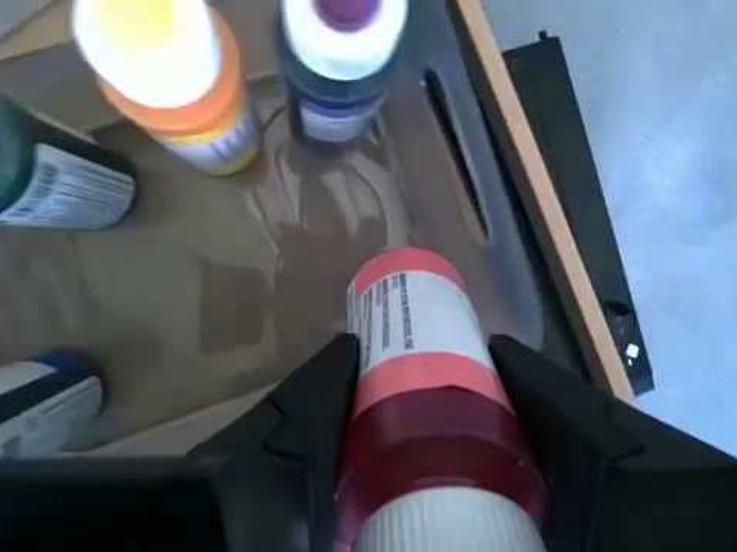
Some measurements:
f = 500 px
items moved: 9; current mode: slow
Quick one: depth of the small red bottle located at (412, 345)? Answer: Roughly 87 mm.
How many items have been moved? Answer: 9 items
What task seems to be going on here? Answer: The gripper seems to be picking up or putting down one of the bottles.
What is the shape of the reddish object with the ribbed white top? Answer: It is roughly cylindrical, like a rounded bottle.
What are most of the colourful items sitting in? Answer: A shallow brownish tray or box
